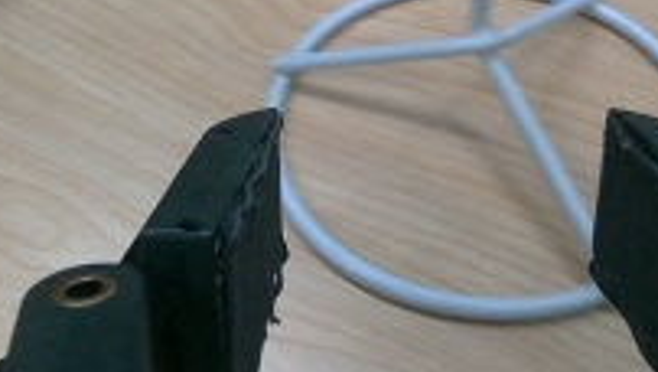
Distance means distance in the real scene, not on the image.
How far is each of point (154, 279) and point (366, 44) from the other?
0.182m

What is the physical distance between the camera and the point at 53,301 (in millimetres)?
69

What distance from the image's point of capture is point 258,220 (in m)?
0.087

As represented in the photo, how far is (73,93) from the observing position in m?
0.241

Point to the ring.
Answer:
[490,292]

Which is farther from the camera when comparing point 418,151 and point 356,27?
point 356,27

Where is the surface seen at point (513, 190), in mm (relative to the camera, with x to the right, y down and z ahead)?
(53, 1, 201)

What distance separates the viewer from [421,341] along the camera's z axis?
17.7cm

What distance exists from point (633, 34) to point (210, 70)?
14.5 cm

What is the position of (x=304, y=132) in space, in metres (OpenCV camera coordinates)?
(-0.007, -0.017, 0.221)

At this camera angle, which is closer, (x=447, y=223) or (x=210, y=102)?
(x=447, y=223)

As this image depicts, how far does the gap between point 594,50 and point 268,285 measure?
179mm

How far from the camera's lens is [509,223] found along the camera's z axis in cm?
19.4

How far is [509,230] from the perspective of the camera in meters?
0.194

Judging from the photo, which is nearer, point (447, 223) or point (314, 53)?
point (447, 223)

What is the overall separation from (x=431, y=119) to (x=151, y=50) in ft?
0.337

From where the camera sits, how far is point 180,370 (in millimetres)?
77

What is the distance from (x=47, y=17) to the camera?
0.266 meters
